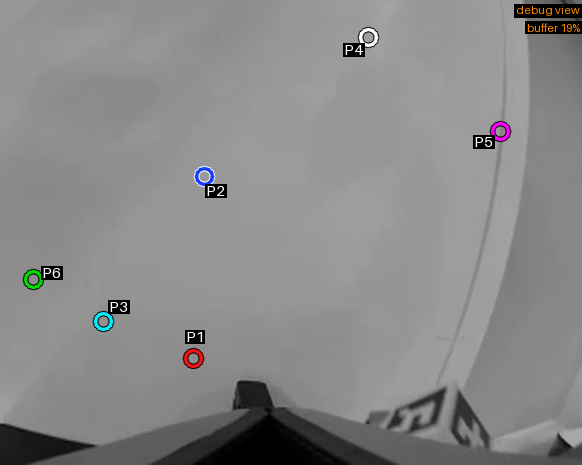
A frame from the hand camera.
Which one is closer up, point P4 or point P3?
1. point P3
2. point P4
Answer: 1.
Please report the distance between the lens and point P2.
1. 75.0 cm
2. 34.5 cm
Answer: 2.
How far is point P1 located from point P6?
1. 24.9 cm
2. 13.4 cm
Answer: 1.
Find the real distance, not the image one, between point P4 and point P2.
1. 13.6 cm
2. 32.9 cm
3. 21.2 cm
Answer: 2.
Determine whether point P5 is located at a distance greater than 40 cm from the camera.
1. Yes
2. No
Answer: 1.
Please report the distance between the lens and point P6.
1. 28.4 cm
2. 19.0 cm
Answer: 1.
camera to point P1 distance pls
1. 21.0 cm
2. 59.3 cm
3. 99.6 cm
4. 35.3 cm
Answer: 4.
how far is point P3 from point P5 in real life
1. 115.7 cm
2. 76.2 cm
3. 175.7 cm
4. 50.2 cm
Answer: 2.
